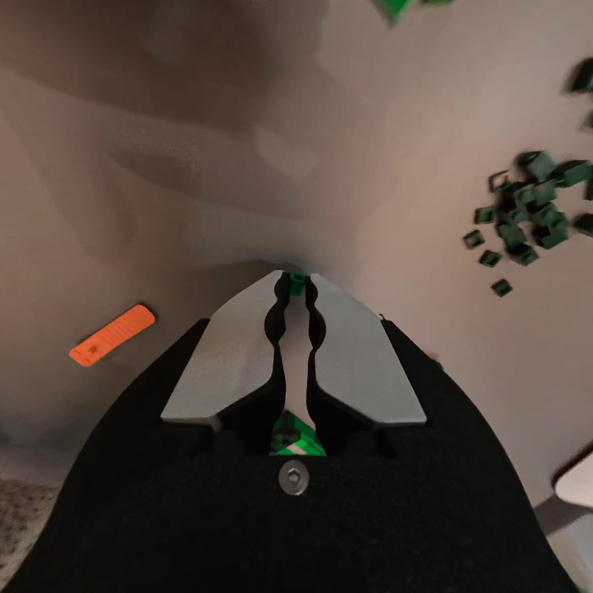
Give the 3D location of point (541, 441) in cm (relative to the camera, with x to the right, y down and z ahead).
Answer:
(19.6, 11.6, 21.1)

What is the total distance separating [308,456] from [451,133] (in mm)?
144

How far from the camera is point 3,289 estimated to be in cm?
17.7

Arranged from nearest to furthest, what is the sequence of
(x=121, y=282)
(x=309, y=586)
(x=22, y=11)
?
(x=309, y=586) < (x=22, y=11) < (x=121, y=282)

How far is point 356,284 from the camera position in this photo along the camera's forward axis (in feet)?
0.52

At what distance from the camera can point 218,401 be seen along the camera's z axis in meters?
0.07

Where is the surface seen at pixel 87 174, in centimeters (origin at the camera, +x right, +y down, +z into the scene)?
(-11.1, -6.5, 13.9)

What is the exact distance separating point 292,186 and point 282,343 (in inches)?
4.02

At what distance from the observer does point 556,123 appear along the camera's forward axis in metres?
0.12

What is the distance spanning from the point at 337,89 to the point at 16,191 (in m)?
0.18

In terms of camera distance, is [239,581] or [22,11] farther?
[22,11]

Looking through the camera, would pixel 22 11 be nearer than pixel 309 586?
No

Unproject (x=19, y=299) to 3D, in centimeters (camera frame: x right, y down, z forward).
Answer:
(-19.1, 0.1, 18.1)

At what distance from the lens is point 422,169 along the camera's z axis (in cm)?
12.8

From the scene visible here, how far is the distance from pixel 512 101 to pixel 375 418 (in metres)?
0.14

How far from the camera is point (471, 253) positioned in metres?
0.15

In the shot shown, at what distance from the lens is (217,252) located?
0.511 ft

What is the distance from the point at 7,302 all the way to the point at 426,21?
0.939ft

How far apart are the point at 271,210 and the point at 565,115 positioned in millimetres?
138

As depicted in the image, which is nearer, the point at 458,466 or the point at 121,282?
the point at 458,466

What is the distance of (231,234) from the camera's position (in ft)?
0.49

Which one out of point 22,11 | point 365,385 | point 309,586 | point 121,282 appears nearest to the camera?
point 309,586

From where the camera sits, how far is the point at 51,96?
0.405ft
